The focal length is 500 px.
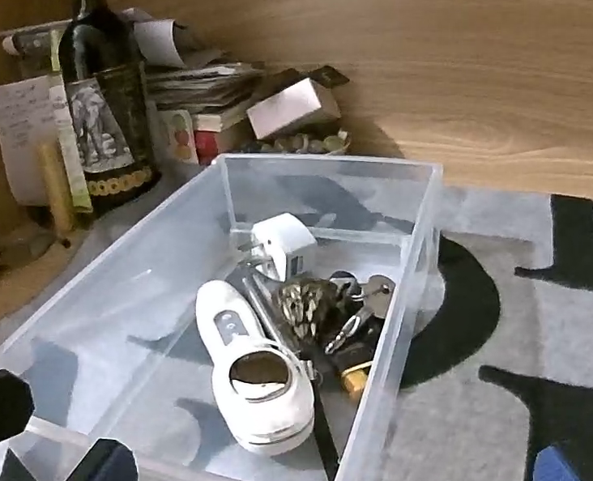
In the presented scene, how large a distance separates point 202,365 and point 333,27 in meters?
0.372

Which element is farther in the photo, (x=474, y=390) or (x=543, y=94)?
(x=543, y=94)

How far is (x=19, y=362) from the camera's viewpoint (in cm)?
19.1

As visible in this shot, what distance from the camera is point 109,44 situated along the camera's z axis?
0.390 meters

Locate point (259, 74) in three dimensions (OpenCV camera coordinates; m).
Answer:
(-0.040, -0.174, 0.499)

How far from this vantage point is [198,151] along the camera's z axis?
0.481 meters

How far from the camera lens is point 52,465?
0.536ft

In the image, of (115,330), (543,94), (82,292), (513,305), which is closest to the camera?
(82,292)

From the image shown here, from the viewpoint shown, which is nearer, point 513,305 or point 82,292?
point 82,292

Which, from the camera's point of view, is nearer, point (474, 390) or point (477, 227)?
point (474, 390)

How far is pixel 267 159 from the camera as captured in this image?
1.154ft

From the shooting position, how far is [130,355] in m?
0.277

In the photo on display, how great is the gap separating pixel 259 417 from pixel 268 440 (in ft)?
0.034

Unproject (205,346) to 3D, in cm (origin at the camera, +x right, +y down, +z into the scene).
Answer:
(-5.5, 6.2, 28.8)

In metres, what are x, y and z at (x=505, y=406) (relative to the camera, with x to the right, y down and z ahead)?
(0.104, 0.081, 0.221)

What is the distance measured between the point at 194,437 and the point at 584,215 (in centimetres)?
36.0

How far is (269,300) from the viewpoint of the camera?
319 millimetres

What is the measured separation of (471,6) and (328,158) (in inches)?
9.46

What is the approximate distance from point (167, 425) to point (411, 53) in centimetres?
40.8

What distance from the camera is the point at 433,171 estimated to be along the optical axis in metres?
0.304

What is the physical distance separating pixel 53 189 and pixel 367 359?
39.3cm

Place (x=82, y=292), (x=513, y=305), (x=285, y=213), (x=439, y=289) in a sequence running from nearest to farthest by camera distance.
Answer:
(x=82, y=292) → (x=513, y=305) → (x=439, y=289) → (x=285, y=213)

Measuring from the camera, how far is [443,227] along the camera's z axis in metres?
0.392
